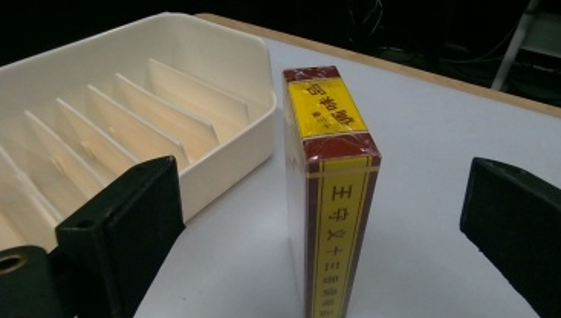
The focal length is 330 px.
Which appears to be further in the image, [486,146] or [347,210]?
[486,146]

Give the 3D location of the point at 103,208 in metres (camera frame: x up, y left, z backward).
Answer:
(-0.010, 0.035, -0.067)

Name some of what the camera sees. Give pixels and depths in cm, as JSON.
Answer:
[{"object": "book", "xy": [335, 207], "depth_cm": 11.4}]

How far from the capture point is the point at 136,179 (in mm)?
78

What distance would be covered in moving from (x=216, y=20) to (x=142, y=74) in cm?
32.1

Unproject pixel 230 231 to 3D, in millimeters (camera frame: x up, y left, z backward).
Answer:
(-50, 34, -229)

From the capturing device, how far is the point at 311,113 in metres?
0.117

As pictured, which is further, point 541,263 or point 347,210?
point 347,210

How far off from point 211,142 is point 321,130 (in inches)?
5.18

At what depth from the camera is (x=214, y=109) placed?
0.843ft

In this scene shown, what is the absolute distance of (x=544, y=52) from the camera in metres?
1.249

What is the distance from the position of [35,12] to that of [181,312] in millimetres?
1133

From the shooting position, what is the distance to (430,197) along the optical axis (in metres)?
0.240

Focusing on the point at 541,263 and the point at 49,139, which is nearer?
the point at 541,263

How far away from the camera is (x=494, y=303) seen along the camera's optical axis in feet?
0.595

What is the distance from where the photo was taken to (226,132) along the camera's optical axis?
0.257 metres

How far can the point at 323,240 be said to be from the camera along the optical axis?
0.127 metres

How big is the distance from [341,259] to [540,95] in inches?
72.90
